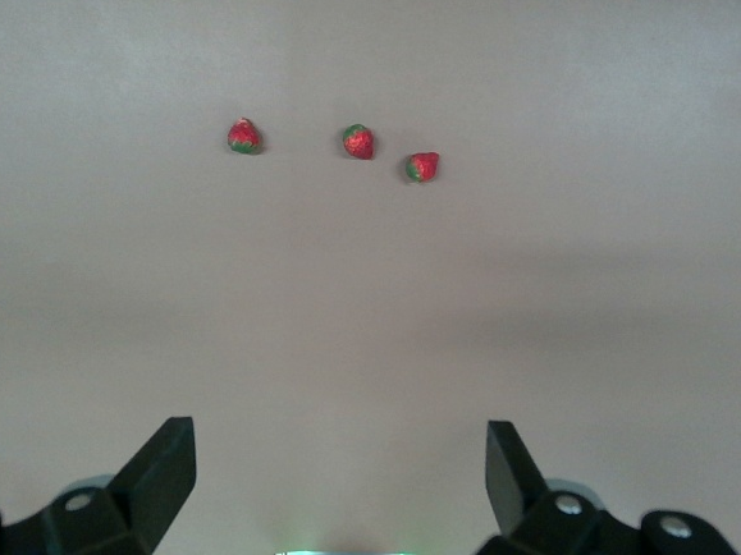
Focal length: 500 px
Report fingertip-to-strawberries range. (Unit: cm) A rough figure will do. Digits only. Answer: 40
